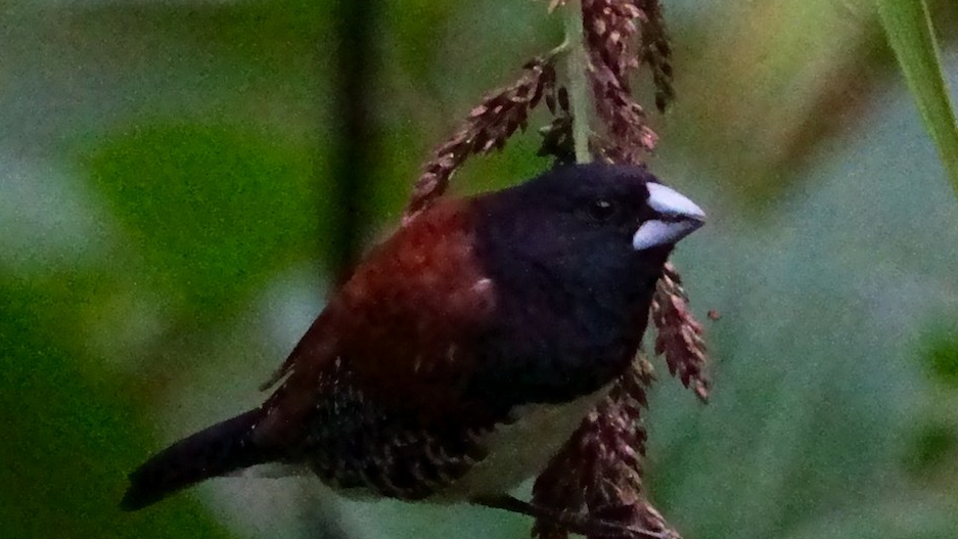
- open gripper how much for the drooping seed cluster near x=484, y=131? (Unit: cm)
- Close to 0.7cm.
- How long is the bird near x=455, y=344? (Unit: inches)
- It's 4.1in long.
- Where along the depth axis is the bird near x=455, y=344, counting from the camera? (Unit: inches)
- It's 14.1in away.
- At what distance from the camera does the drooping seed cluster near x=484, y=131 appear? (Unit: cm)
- 31.6cm.
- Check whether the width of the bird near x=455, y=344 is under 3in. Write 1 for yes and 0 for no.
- 1
